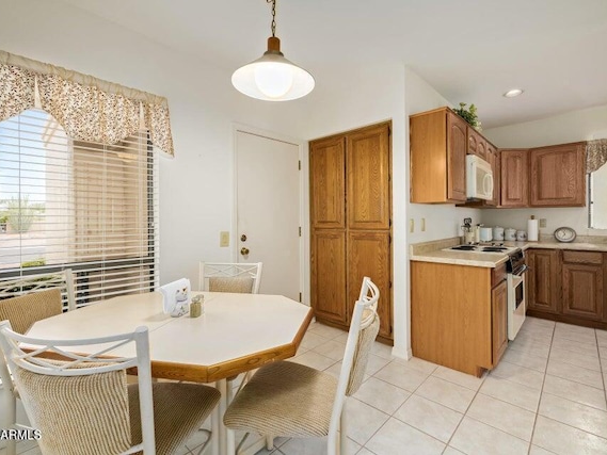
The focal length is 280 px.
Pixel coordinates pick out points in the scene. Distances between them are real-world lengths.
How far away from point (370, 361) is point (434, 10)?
273 centimetres

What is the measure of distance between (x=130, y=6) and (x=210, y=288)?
196 centimetres

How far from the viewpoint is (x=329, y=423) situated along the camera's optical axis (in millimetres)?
1091

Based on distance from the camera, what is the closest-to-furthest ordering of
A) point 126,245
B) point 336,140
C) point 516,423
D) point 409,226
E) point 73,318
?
point 73,318
point 516,423
point 126,245
point 409,226
point 336,140

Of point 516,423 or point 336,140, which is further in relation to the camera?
point 336,140

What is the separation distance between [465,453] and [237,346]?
1399 mm

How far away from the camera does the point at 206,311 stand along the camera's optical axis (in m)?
1.53

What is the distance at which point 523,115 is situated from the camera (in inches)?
148

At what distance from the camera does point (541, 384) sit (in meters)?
2.10

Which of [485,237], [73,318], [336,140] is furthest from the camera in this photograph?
[485,237]

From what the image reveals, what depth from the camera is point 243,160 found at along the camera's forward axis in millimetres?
2823

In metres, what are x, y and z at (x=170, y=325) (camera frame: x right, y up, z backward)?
(-0.62, -0.46, -1.32)

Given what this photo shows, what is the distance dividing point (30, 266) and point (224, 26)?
202 cm

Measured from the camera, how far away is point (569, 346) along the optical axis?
271 cm

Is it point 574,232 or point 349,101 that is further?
point 574,232

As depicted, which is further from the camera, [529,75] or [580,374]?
[529,75]

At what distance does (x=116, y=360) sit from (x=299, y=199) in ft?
9.04

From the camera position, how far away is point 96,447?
839mm

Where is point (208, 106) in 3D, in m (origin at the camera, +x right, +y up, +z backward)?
(-0.84, 1.08, -2.52)

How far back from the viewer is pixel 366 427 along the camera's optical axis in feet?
5.54

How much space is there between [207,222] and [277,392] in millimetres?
1655

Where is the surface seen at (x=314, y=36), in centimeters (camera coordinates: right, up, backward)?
(8, 145, -214)

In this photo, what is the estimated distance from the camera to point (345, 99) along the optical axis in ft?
9.93
